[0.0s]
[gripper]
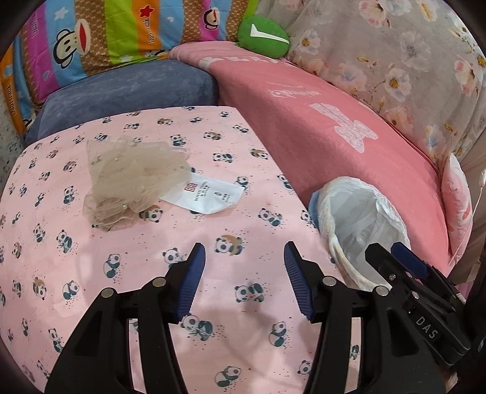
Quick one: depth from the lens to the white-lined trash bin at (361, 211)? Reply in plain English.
0.403m.
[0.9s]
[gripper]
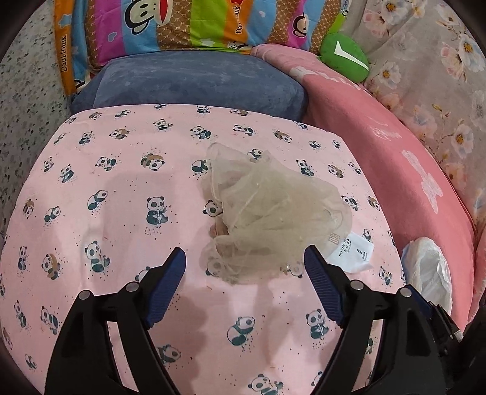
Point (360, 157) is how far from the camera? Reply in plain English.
0.474m.
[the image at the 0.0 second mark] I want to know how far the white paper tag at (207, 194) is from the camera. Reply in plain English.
Looks like 0.259m.
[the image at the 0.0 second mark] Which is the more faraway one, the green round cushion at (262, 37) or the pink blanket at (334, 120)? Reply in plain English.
The green round cushion is the more distant one.
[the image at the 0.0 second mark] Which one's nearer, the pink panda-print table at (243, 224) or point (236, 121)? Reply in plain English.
It looks like the pink panda-print table at (243, 224) is nearer.
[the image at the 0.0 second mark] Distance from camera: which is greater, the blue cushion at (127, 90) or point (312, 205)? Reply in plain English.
The blue cushion at (127, 90) is more distant.
